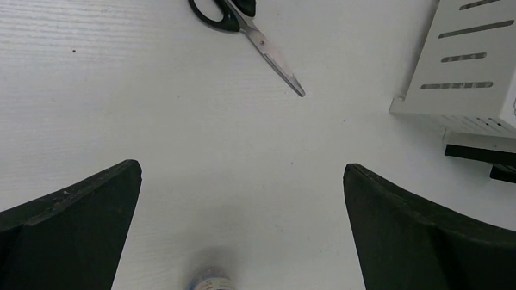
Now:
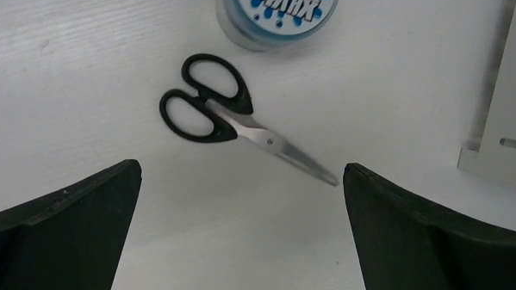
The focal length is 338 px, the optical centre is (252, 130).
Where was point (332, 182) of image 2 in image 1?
[300, 92]
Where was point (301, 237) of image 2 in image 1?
[269, 131]
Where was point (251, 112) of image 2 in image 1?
[253, 15]
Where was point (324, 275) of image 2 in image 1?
[280, 170]
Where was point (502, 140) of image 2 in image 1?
[423, 86]
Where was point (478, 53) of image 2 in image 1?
[412, 31]
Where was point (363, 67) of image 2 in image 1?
[336, 13]
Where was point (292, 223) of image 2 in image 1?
[265, 117]
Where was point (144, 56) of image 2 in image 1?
out of view
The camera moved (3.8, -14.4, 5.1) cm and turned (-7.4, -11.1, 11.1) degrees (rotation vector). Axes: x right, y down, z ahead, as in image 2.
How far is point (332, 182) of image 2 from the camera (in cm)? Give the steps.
In image 1: (300, 92)
Lens distortion: small
With the camera's turn undone = (300, 92) rotated by (7.4, 11.1, -11.1) degrees = (358, 28)
Parallax in y = 28 − 182 = -154 px
Pixels from centre = 28 − 130 = -102 px
Depth = (focal length × move down − pixels from centre × move ahead) / parallax = (338 × (-14.4) − (-102) × 5.1) / (-154) = (-4867.2 − (-520.2)) / (-154) = -4347 / (-154) = 28.2 cm
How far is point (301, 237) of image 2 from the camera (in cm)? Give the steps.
In image 1: (269, 131)
Lens distortion: small
With the camera's turn undone = (269, 131) rotated by (7.4, 11.1, -11.1) degrees = (332, 77)
Parallax in y = 77 − 237 = -160 px
Pixels from centre = 77 − 130 = -53 px
Depth = (focal length × move down − pixels from centre × move ahead) / parallax = (338 × (-14.4) − (-53) × 5.1) / (-160) = (-4867.2 − (-270.3)) / (-160) = -4596.9 / (-160) = 28.7 cm
